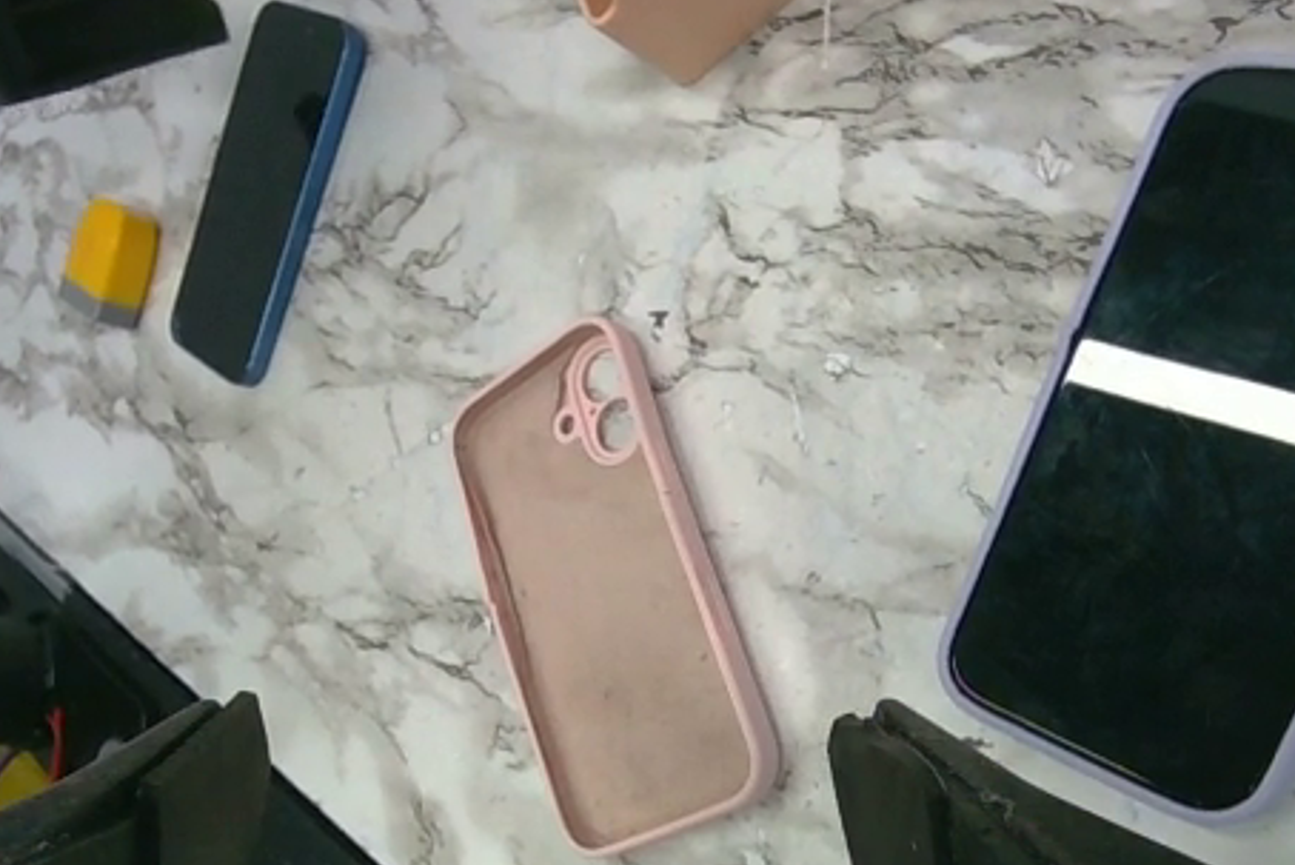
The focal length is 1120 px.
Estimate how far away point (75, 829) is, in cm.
9.7
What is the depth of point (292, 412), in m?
0.442
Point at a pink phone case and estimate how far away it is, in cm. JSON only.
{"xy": [643, 706], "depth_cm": 32.6}
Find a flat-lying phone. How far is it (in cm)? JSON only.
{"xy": [1279, 349], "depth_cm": 22.1}
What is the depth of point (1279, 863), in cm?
22.7
